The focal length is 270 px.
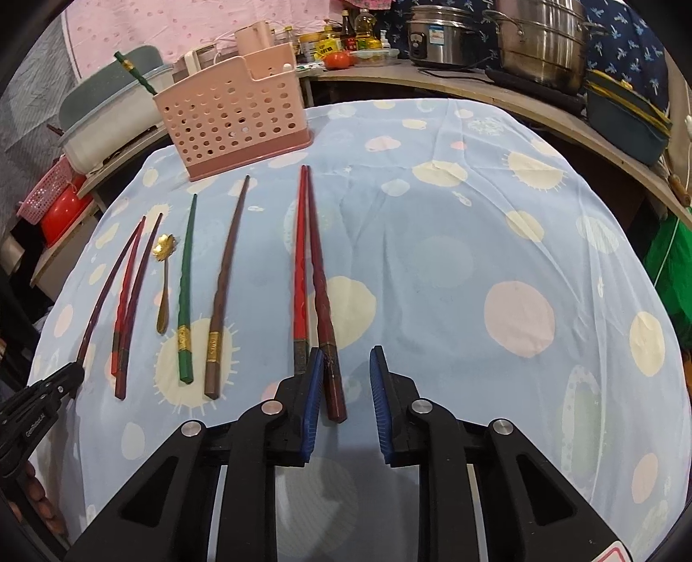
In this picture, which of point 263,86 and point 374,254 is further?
point 263,86

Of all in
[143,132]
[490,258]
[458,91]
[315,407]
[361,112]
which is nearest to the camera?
[315,407]

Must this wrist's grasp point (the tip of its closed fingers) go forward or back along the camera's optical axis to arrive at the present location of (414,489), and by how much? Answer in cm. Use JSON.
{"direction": "back", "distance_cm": 4.2}

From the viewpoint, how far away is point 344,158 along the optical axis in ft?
0.85

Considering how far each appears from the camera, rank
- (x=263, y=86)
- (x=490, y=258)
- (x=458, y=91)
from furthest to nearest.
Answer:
(x=458, y=91), (x=263, y=86), (x=490, y=258)

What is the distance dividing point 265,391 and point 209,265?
0.383ft

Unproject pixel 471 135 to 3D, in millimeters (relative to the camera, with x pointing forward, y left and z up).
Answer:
(259, -149, 187)

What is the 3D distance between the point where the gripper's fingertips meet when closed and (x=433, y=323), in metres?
0.05

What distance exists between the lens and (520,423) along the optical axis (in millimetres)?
94

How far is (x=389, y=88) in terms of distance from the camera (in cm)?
56.9

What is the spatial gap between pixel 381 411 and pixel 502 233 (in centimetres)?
15.0

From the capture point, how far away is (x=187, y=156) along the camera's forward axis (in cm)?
28.4

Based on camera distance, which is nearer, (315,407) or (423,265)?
(315,407)

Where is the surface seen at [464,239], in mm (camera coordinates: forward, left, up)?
(166, -78, 35)

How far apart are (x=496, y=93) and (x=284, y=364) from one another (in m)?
0.65

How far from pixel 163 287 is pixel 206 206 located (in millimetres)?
107

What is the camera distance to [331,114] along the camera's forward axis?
1.155 ft

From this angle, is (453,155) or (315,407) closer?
(315,407)

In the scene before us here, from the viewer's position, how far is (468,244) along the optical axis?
6.40 inches

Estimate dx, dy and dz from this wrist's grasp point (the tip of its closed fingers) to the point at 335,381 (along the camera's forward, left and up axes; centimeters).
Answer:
(-0.7, 0.7, -0.6)

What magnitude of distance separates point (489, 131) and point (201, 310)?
14.51 inches

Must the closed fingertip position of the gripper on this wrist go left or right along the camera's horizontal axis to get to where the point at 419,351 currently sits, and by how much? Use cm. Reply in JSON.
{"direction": "right", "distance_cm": 3.5}

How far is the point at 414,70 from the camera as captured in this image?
1.965 feet

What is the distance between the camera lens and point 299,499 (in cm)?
8.9

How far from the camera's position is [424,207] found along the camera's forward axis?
189mm

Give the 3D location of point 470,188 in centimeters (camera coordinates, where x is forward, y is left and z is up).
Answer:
(19.6, -10.3, 8.6)

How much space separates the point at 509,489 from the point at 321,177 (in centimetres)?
25.8
